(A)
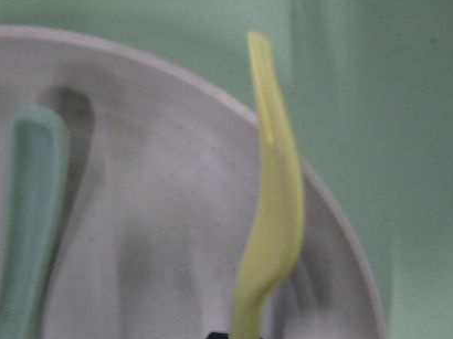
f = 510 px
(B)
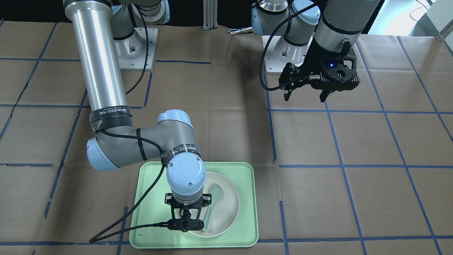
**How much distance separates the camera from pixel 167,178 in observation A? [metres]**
0.165 metres.

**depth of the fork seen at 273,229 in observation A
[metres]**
0.159 metres.

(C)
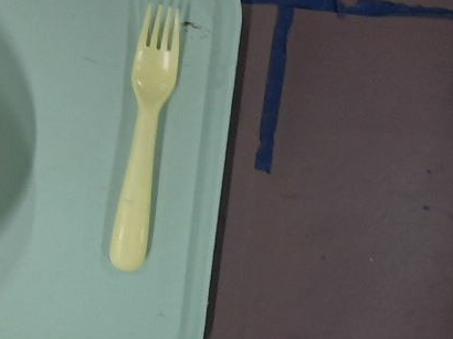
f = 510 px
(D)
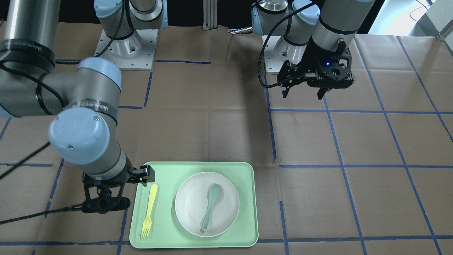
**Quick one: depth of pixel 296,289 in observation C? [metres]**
0.340 metres.

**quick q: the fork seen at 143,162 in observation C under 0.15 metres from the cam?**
Nope.

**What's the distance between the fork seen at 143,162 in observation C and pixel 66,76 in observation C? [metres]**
0.068 metres.

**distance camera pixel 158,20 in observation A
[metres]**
0.158 metres.

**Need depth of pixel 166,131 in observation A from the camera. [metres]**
0.161 metres.

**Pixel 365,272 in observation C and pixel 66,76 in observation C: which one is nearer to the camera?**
Pixel 66,76 in observation C.

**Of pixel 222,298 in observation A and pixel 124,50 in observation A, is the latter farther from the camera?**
Nope.

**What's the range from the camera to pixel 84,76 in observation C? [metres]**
0.296 metres.

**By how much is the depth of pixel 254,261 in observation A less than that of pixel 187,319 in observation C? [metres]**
0.171 metres.

